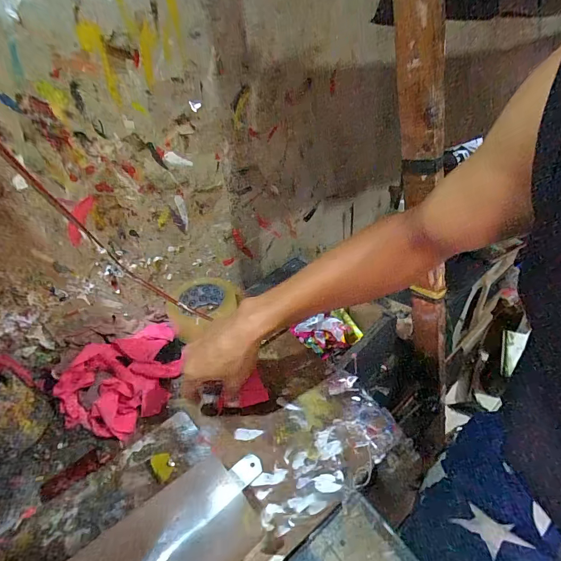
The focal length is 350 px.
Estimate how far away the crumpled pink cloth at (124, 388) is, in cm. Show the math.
Endpoints: (59, 374), (180, 374)
True span ≈ 17.9 cm
Span in pixels = 180 - 59 = 121 px
Depth = focal length × true span / span in pixels = 350 × 17.9 / 121 = 51.8 cm
